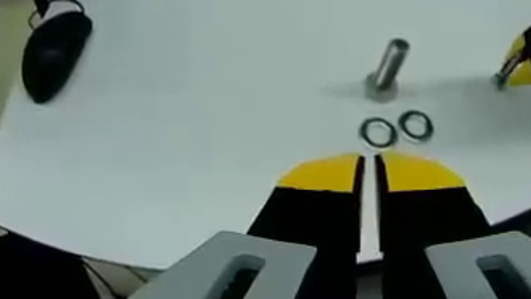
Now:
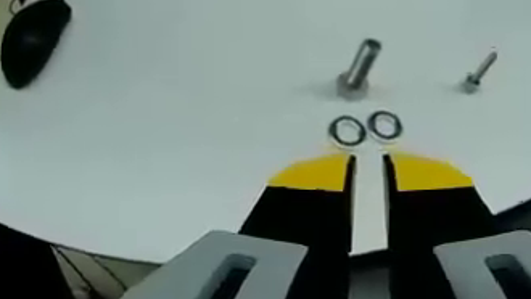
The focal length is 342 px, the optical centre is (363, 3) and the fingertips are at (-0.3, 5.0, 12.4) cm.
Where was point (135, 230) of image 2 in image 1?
[158, 236]
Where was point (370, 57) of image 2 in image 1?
[399, 57]
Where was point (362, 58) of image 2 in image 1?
[390, 59]
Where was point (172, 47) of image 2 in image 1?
[196, 55]
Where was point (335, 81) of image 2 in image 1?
[362, 82]
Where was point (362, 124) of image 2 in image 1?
[392, 125]
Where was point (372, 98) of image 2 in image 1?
[402, 99]
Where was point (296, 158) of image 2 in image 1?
[306, 158]
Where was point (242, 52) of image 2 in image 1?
[266, 56]
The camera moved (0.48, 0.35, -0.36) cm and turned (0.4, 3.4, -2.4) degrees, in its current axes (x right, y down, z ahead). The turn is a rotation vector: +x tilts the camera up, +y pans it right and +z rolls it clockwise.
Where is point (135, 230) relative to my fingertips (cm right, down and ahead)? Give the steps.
Match in image 1: (158, 236)
Lens distortion: too large to triangulate
Estimated depth ≈ 16.4 cm
Right of the camera ≈ -16.5 cm
Down from the camera ≈ 16.5 cm
From the fingertips = (right, down, depth) - fingertips = (-16.5, 16.5, 16.4) - (-0.3, 5.0, 12.4) = (-16.2, 11.5, 4.0) cm
Between the fingers? no
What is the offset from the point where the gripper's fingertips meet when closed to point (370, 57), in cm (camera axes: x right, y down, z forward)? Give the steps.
Match in image 1: (399, 57)
Lens distortion: small
With the camera's turn undone = (399, 57) rotated by (-0.4, -3.4, 2.4) degrees = (376, 60)
Shift in x = 376 - 370 = 6 px, too small to triangulate
Estimated depth ≈ 31.2 cm
Right of the camera = (x - centre x) * depth / focal length = (370 - 363) * 31.2 / 342 = 0.6 cm
Down from the camera = (y - centre y) * depth / focal length = (57 - 3) * 31.2 / 342 = 4.9 cm
From the fingertips = (right, down, depth) - fingertips = (0.6, 4.9, 31.2) - (-0.3, 5.0, 12.4) = (0.9, -0.1, 18.8) cm
Between the fingers? no
